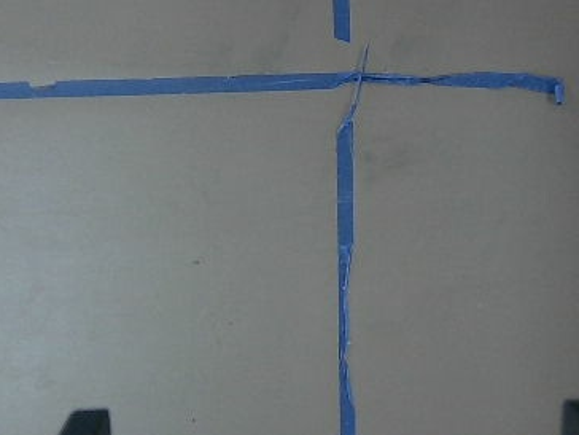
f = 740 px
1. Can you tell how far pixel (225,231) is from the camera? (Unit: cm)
Seen from the camera, pixel (225,231) lies at a depth of 45.8 cm.
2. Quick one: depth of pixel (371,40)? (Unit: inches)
From the lens, pixel (371,40) is about 17.4 in away.
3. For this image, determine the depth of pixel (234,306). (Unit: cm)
The camera sees pixel (234,306) at a depth of 46.7 cm.
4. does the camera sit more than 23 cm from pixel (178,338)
yes
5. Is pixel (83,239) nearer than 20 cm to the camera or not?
no
